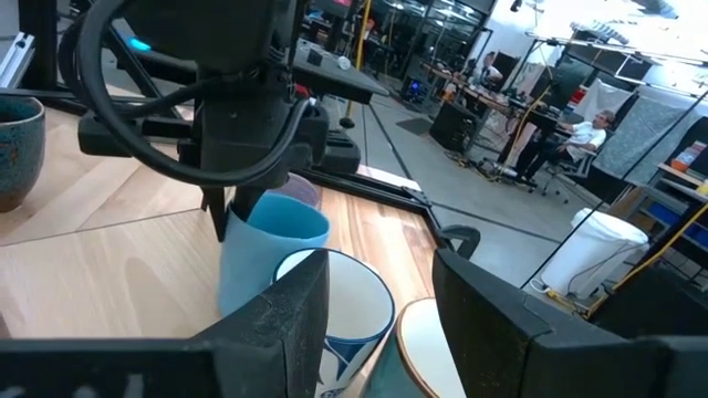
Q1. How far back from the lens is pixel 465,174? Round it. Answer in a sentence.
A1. The camera is separated from pixel 465,174 by 429 centimetres.

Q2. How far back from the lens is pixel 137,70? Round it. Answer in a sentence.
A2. The camera is separated from pixel 137,70 by 60 centimetres.

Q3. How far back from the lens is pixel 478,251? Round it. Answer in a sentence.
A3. The camera is separated from pixel 478,251 by 276 centimetres.

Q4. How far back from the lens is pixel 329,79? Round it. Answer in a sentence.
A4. The camera is separated from pixel 329,79 by 107 centimetres.

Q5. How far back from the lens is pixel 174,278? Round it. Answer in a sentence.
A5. The camera is separated from pixel 174,278 by 34 centimetres.

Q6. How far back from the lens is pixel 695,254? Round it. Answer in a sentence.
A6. The camera is separated from pixel 695,254 by 329 centimetres.

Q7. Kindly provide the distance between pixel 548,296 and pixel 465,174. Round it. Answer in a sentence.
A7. The estimated distance from pixel 465,174 to pixel 548,296 is 199 centimetres.

